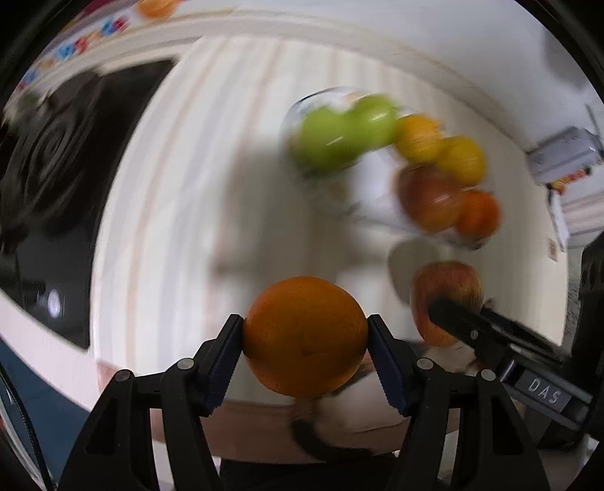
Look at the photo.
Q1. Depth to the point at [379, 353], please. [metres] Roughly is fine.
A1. around 0.09m

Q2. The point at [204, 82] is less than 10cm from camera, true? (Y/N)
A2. N

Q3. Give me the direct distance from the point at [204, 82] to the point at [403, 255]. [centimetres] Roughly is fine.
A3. around 32cm

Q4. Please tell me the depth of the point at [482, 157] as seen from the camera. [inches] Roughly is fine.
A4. around 7in

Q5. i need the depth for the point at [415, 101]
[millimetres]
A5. around 262mm

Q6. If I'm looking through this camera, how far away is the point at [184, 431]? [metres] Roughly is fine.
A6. around 0.04m

